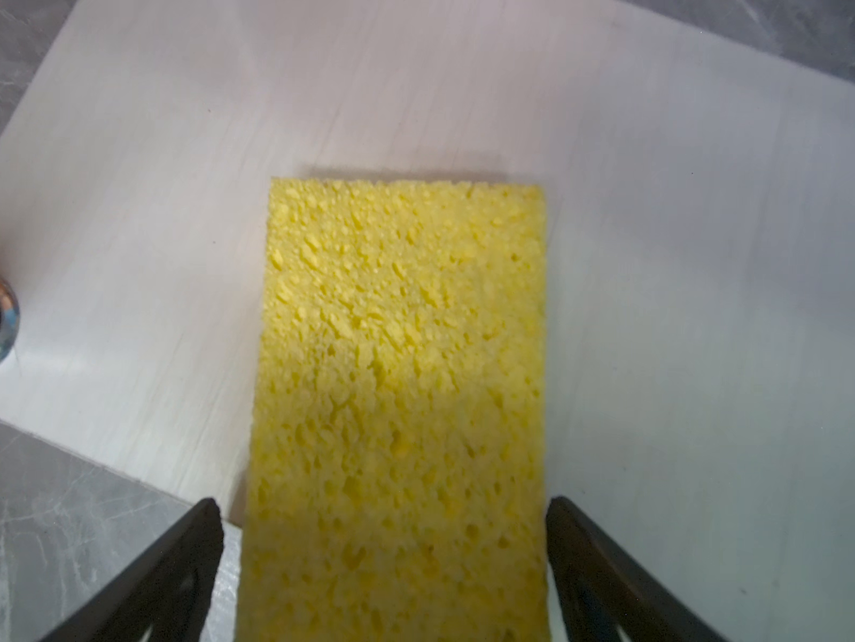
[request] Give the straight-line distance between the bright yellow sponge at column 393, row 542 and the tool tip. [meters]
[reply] 0.012 m.
